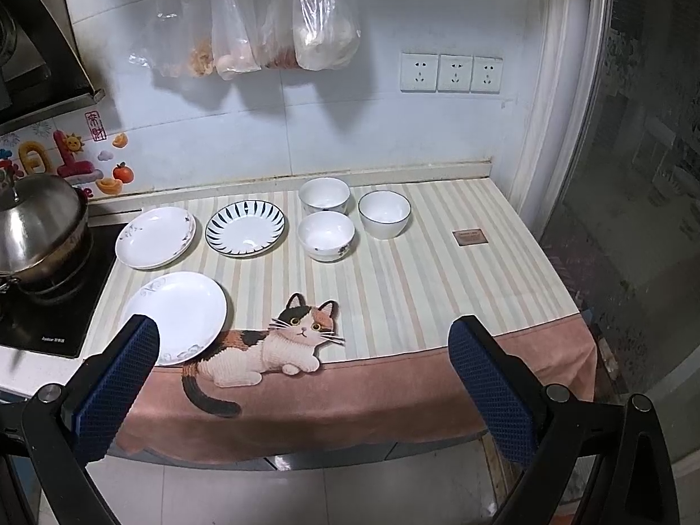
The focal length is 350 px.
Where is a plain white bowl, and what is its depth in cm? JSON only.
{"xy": [383, 209], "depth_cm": 73.0}
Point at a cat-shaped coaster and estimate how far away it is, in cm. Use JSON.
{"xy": [238, 357], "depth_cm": 53.1}
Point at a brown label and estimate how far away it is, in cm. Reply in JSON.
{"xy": [464, 237], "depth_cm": 70.4}
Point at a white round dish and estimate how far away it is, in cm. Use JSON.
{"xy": [188, 306], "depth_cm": 61.2}
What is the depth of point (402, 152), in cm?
82.4
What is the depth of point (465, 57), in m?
0.659
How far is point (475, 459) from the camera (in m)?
0.891
